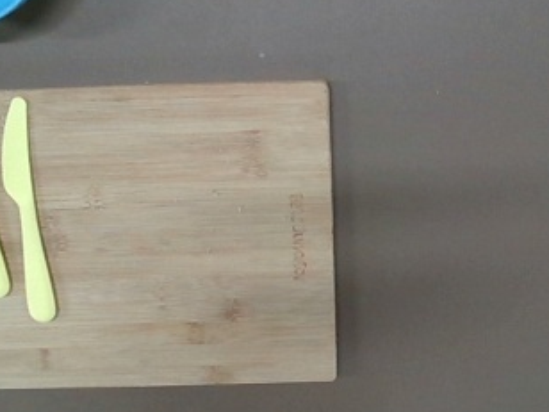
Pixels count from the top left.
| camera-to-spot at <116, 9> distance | 516mm |
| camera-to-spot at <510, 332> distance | 552mm |
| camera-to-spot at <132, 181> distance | 532mm |
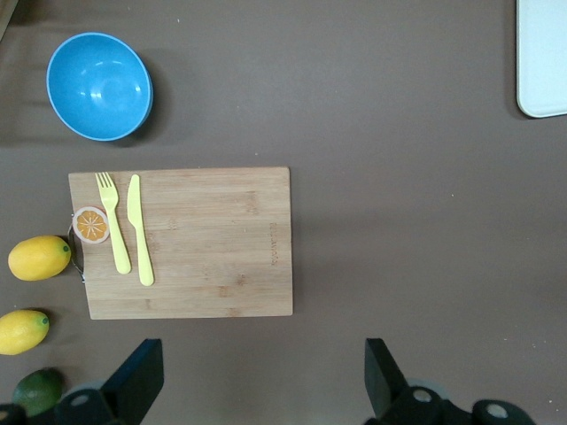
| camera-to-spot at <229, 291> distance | 549mm |
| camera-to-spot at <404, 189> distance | 530mm |
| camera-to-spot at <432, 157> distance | 520mm |
